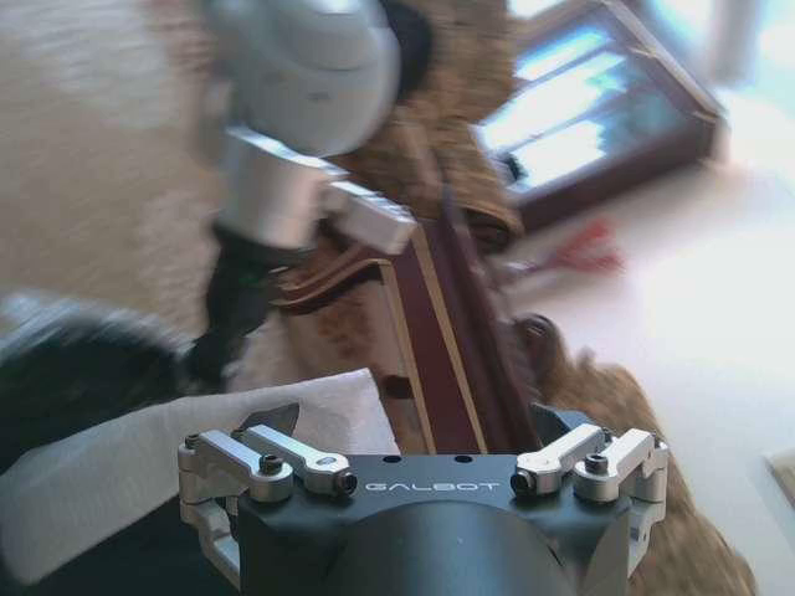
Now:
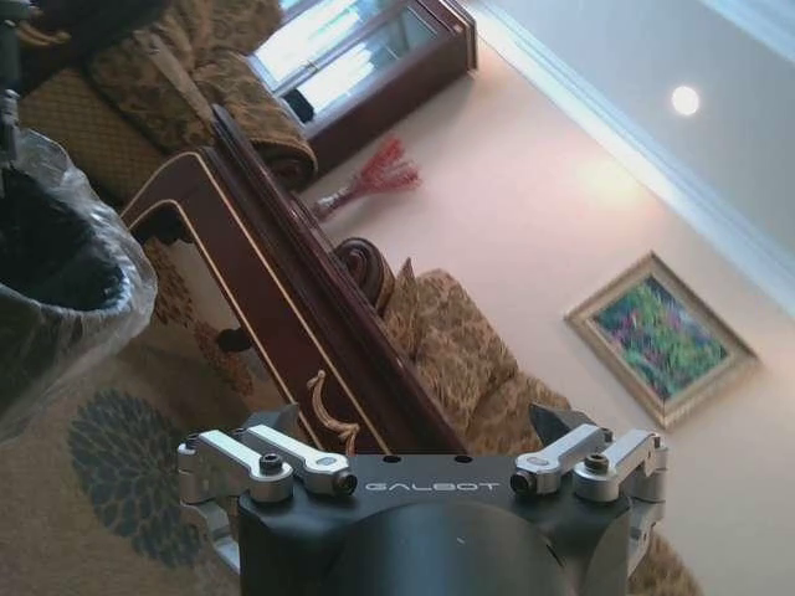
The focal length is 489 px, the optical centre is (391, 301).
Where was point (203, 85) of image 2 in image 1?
[431, 150]
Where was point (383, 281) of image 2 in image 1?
[554, 364]
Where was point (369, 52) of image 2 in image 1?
[597, 129]
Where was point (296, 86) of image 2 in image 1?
[517, 154]
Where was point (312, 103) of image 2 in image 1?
[531, 172]
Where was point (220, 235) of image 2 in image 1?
[414, 304]
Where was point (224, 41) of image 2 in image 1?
[460, 111]
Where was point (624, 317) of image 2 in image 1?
out of view
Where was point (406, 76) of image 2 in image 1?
[633, 157]
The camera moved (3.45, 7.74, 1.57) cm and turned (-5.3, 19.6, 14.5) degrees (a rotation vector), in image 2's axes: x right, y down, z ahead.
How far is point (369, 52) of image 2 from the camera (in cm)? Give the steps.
Same point in image 1: (597, 129)
Lens distortion: small
With the camera's turn undone = (597, 129) rotated by (5.3, -19.6, -14.5) degrees = (372, 65)
Parallax in y = 65 - 52 = 13 px
Pixels from centre = 65 - 301 = -236 px
Depth = (focal length × move down - pixels from centre × move ahead) / parallax = (489 × 7.74 - (-236) × 1.57) / 13 = (3784.86 - (-370.52)) / 13 = 4155.38 / 13 = 319.6 cm
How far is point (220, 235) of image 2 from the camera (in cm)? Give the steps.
Same point in image 1: (414, 304)
Lens distortion: small
With the camera's turn undone = (414, 304) rotated by (5.3, -19.6, -14.5) degrees = (238, 274)
Parallax in y = 274 - 235 = 39 px
Pixels from centre = 274 - 301 = -27 px
Depth = (focal length × move down - pixels from centre × move ahead) / parallax = (489 × 7.74 - (-27) × 1.57) / 39 = (3784.86 - (-42.39)) / 39 = 3827.25 / 39 = 98.1 cm
